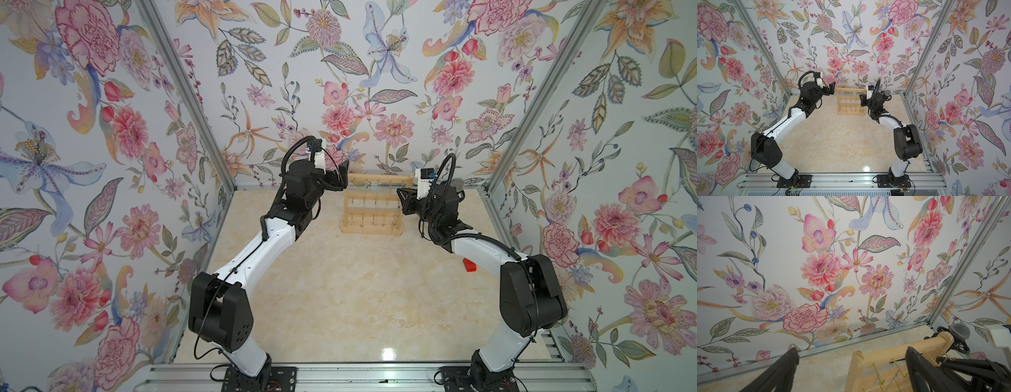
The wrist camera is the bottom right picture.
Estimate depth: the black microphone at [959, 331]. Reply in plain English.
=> The camera sees the black microphone at [959, 331] at a depth of 35.8 centimeters.
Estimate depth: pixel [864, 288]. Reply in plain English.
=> The camera sees pixel [864, 288] at a depth of 42.5 centimeters.
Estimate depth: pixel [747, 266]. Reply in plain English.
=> The camera sees pixel [747, 266] at a depth of 27.6 centimeters.
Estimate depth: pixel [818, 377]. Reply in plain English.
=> The camera sees pixel [818, 377] at a depth of 39.2 centimeters.
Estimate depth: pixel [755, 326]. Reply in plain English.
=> The camera sees pixel [755, 326] at a depth of 35.7 centimeters.
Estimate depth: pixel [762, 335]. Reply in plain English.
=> The camera sees pixel [762, 335] at a depth of 38.2 centimeters.
